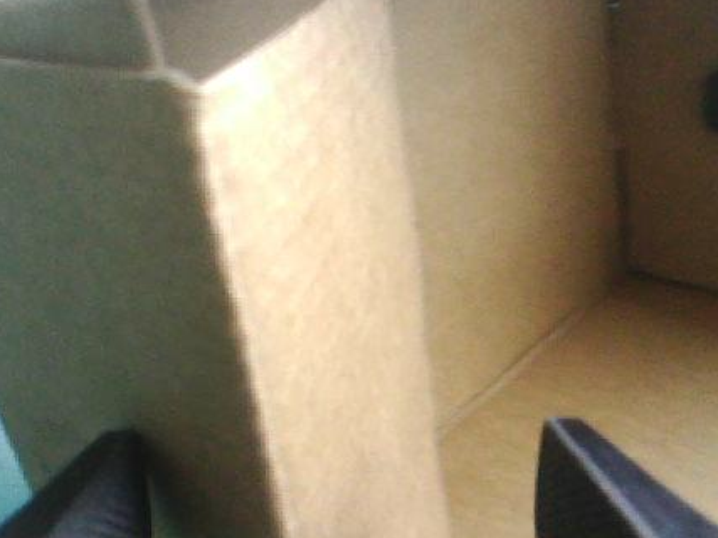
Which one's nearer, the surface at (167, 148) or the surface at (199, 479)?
the surface at (167, 148)
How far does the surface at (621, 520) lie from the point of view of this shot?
3.6 inches
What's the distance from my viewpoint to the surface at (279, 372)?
4.0 inches
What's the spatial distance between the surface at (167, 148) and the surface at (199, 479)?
2.0 inches
